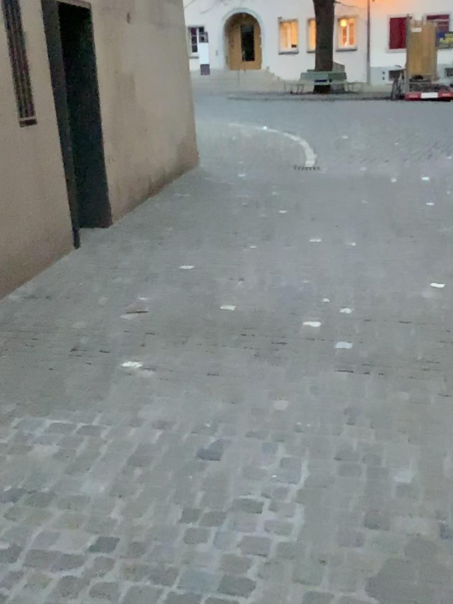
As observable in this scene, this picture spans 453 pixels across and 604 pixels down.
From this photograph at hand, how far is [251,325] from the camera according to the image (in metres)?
4.69

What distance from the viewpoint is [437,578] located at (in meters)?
2.35

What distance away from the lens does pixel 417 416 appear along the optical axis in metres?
3.45

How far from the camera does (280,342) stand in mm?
4417

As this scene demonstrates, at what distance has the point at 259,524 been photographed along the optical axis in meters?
2.65

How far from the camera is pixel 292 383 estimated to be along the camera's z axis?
3.84 meters

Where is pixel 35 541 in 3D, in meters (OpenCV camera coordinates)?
(-0.56, 0.70, 2.57)

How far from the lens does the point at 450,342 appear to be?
438 centimetres

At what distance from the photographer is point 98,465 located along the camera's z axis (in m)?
3.07

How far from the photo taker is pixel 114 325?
4.75 metres

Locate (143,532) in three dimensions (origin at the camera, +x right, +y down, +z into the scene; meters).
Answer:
(-0.25, 0.69, 2.61)

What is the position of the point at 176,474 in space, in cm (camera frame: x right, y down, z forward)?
(-17, 59, 300)
